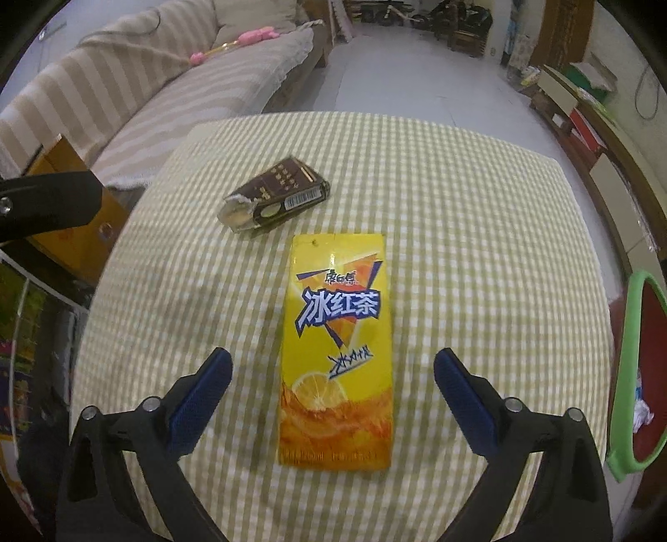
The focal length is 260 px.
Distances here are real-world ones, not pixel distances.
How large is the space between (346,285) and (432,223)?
0.104 meters

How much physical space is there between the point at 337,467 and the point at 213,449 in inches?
3.66

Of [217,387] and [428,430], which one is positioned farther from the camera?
[428,430]

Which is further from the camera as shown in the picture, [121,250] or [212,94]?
[212,94]

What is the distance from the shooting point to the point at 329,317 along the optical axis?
0.411ft

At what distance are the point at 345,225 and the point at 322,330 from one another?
0.318 feet

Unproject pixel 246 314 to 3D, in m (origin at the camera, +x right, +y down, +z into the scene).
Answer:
(-0.060, 0.023, 0.169)

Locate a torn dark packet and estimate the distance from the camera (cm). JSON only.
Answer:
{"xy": [273, 196], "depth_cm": 18.4}

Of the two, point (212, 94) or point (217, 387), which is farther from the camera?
point (212, 94)

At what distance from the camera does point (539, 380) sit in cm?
13.1

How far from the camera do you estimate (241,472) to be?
0.123 meters

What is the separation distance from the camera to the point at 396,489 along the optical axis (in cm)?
11.4

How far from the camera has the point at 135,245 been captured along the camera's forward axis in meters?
0.206

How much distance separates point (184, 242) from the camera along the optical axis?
0.651 feet

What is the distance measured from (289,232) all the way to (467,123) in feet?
4.222

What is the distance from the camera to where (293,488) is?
0.118 metres

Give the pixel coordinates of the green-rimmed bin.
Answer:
(625, 375)

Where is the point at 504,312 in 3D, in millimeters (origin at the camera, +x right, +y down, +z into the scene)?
(123, 23, 155)

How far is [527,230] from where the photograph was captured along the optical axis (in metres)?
0.182

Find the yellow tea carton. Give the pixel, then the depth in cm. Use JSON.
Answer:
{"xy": [338, 350], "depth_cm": 11.9}
